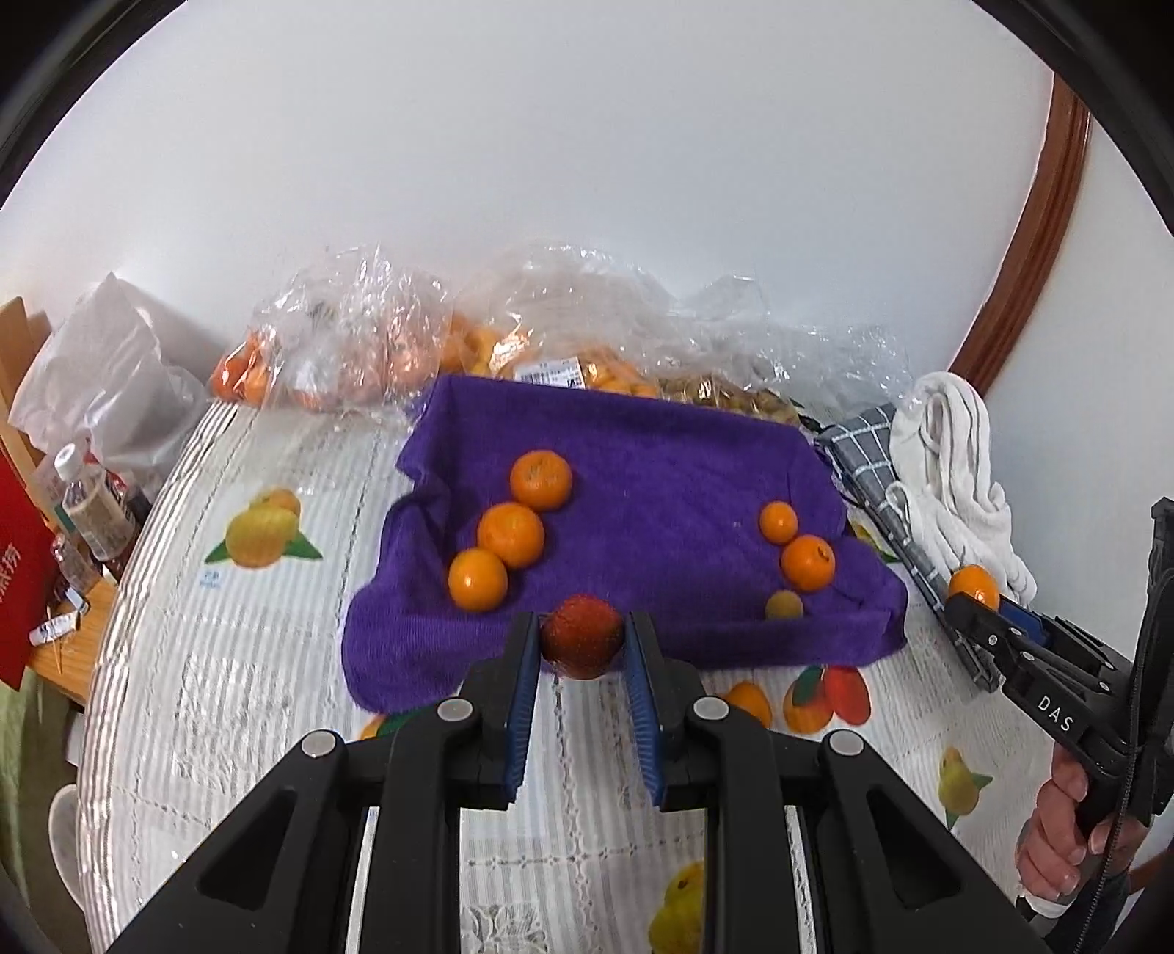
Edge to edge, how wide is the small red fruit seen at (x=585, y=630)?
A. 1.3 inches
B. 0.8 inches
B
From the camera, how far is the purple towel seen at (x=658, y=525)?
A. 30.7 inches
B. 8.0 inches
C. 12.5 inches
D. 19.6 inches
C
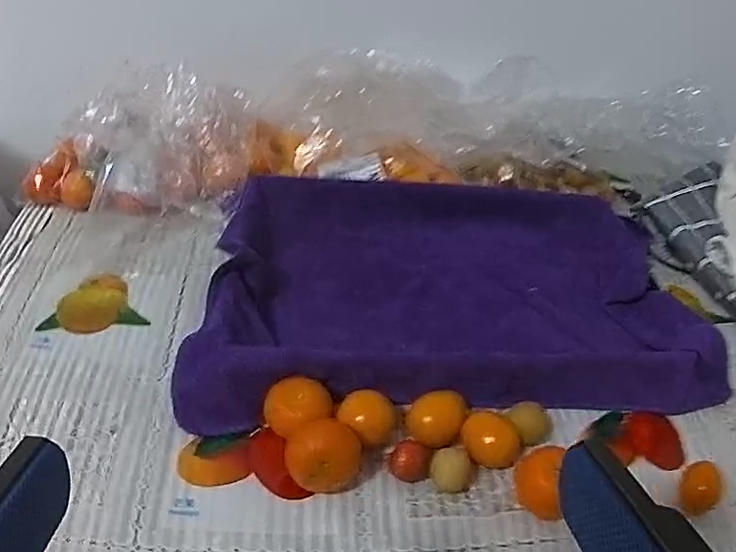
Edge to edge, how wide is the large orange seen at (x=321, y=455)?
A. 1.0 inches
B. 1.6 inches
B
From the camera, how far is the large orange seen at (x=321, y=455)?
A. 40.7 inches
B. 75.9 inches
C. 21.9 inches
D. 11.7 inches
D
